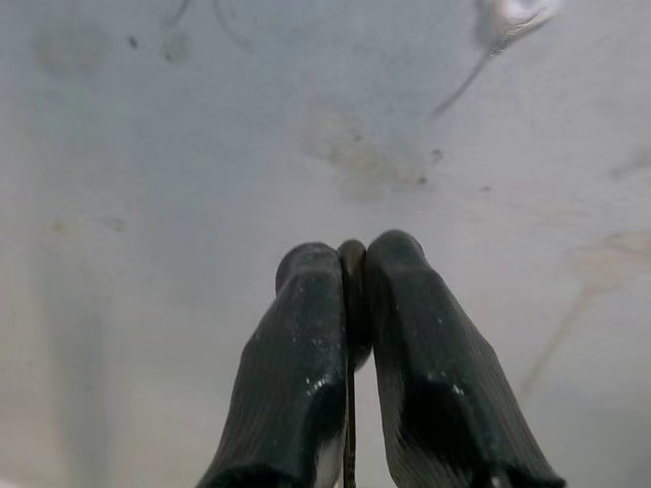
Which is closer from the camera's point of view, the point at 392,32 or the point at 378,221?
the point at 392,32

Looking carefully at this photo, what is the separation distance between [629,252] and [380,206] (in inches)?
8.76

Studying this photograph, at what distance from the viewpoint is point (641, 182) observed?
33.6cm

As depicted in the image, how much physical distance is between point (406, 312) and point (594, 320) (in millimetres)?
405

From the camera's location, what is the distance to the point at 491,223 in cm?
37.1

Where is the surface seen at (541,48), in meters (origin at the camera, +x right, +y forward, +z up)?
(0.170, 0.317, 0.152)

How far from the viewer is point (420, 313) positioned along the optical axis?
66 millimetres

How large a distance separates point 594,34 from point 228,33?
0.297 meters

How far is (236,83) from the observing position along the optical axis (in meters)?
0.374

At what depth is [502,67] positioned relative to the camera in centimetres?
32.6

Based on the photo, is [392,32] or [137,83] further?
[137,83]

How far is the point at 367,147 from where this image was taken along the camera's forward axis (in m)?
0.371

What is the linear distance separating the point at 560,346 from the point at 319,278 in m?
0.412

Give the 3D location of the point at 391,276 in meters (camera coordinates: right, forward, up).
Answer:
(0.012, 0.076, -0.007)

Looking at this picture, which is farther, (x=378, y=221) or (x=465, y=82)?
(x=378, y=221)

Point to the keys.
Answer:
[352,306]

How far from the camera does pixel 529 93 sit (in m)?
0.329

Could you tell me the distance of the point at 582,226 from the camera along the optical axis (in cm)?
35.7
